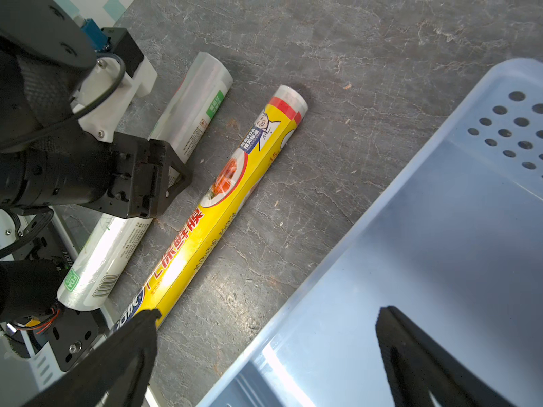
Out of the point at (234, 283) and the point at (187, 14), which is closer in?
the point at (234, 283)
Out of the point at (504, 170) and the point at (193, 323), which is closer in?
the point at (504, 170)
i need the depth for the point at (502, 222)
approximately 20.3cm
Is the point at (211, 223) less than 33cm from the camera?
yes
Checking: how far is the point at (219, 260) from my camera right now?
approximately 25.8cm
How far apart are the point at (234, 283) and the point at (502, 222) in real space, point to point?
approximately 25.4cm
